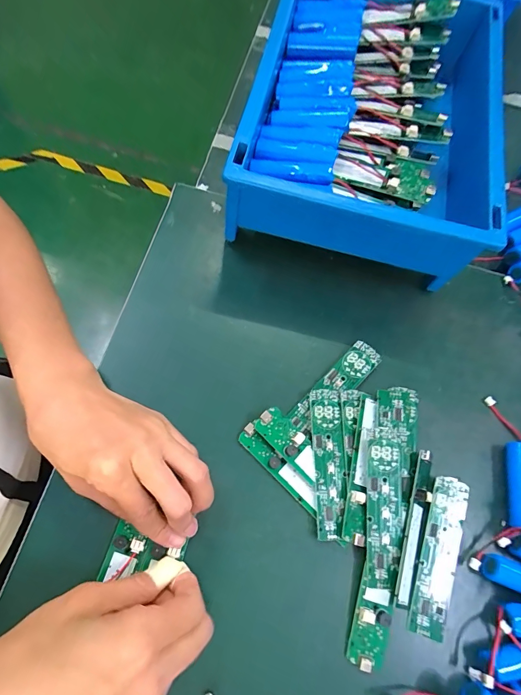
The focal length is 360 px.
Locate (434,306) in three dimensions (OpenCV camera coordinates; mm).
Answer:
(161, -35, 362)

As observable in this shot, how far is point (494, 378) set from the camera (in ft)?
1.11

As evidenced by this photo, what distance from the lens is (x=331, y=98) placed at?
1.127 feet

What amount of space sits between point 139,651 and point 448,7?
23.08 inches

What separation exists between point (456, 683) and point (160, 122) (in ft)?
5.45

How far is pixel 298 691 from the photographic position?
8.76 inches

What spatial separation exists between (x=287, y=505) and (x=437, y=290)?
24.7 centimetres

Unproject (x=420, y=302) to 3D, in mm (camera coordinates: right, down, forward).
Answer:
(149, -39, 362)

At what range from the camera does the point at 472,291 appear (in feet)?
1.23

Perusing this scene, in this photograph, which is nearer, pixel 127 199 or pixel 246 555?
pixel 246 555

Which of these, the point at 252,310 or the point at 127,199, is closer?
the point at 252,310

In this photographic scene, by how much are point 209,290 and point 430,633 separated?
1.056 ft

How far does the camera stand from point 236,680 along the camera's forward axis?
8.61 inches

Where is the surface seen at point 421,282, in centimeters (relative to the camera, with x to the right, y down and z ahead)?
(15.4, -5.9, 37.5)

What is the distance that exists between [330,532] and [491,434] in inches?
6.65

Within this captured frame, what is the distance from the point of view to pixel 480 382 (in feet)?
1.10

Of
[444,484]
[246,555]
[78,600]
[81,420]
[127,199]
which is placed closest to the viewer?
[78,600]

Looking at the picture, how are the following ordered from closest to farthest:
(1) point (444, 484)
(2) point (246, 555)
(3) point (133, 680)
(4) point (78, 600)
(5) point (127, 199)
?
1. (3) point (133, 680)
2. (4) point (78, 600)
3. (2) point (246, 555)
4. (1) point (444, 484)
5. (5) point (127, 199)

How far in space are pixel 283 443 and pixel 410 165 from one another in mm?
270

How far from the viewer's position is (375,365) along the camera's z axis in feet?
1.06

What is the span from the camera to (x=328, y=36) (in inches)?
15.02

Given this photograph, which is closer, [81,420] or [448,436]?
[81,420]

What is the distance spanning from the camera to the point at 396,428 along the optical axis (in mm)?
292
